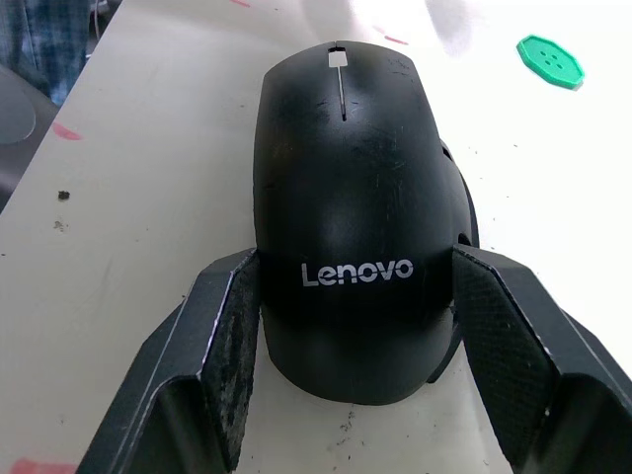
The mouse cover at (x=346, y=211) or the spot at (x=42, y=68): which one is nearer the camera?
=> the mouse cover at (x=346, y=211)
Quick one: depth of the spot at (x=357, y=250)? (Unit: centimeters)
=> Somewhere near 8.6 centimeters.
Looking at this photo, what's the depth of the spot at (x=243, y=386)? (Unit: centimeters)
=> Somewhere near 7.3 centimeters.
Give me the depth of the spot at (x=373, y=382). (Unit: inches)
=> About 3.6 inches.
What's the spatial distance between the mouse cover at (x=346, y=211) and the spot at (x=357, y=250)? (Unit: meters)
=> It's about 0.009 meters.
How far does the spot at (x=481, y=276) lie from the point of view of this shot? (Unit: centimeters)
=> Depth: 7.7 centimeters.
